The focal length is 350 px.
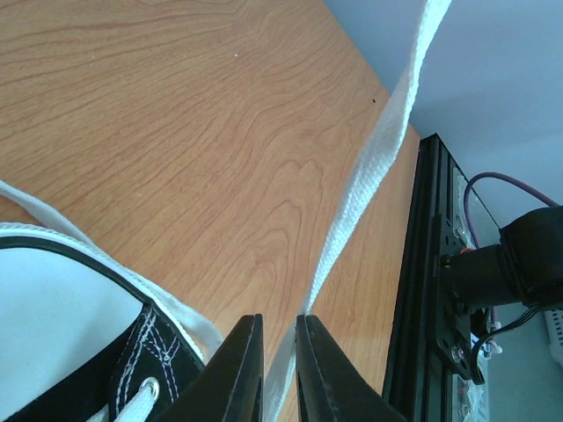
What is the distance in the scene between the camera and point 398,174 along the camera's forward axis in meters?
0.43

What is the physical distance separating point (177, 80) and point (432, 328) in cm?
30.5

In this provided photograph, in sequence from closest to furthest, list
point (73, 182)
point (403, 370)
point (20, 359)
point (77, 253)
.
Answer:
point (20, 359), point (77, 253), point (73, 182), point (403, 370)

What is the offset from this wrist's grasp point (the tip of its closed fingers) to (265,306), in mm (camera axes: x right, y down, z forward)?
(-9, 23, 115)

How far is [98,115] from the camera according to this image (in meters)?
0.18

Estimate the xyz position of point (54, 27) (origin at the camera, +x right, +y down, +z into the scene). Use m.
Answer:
(-0.120, -0.100, 0.183)

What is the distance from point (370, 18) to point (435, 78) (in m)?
0.14

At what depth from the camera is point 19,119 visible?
154 mm

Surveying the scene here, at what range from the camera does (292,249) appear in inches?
9.67

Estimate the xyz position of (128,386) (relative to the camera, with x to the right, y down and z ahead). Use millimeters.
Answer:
(-49, 57, 113)

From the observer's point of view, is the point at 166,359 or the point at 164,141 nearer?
the point at 166,359

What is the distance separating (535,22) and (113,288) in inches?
23.76

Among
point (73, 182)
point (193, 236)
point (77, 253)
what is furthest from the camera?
point (193, 236)

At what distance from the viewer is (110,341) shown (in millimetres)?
114

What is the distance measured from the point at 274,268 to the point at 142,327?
11.3 cm

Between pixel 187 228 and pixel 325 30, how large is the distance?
14.40 inches

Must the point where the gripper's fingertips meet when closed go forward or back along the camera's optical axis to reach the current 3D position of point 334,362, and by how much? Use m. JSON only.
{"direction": "back", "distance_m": 0.028}

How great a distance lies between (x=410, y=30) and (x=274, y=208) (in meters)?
0.43

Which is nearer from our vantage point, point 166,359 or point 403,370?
point 166,359

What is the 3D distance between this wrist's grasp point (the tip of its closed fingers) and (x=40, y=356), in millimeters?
70

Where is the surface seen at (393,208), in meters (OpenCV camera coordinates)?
(0.129, -0.005, 0.384)

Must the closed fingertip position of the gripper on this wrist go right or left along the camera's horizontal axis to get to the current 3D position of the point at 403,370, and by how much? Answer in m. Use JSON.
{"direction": "right", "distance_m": 0.105}

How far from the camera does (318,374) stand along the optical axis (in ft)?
0.22

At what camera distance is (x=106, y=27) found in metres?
0.21

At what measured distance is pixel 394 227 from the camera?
368mm

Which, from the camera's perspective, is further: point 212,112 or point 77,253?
point 212,112

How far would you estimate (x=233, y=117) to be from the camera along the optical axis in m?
0.26
